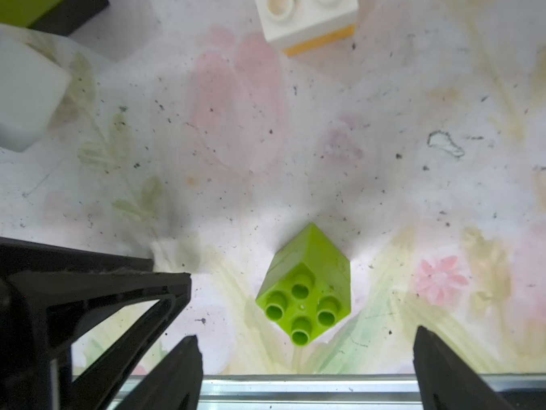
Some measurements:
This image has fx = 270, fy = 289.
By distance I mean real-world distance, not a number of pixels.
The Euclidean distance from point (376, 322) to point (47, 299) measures 6.1 inches.
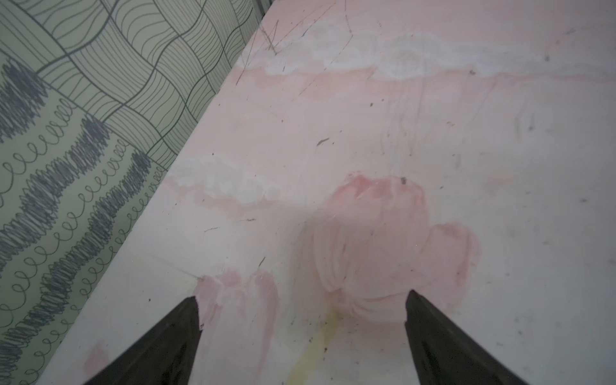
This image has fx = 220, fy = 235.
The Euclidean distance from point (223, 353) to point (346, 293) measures 3.8 inches.
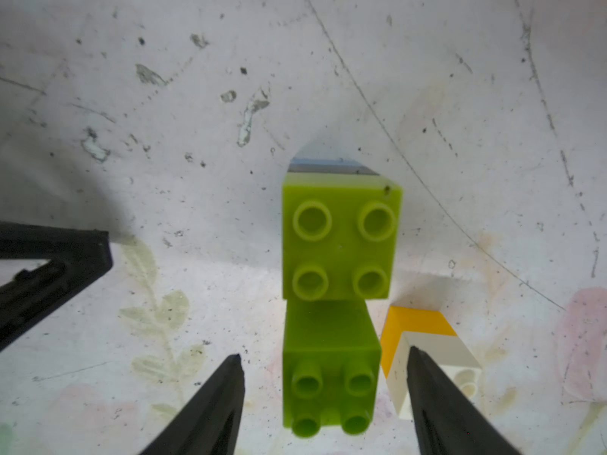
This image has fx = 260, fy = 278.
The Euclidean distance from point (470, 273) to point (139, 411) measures 8.3 inches.
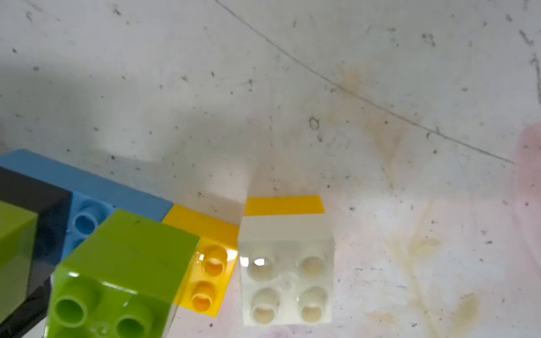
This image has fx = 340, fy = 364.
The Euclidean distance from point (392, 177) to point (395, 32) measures 2.1 inches.
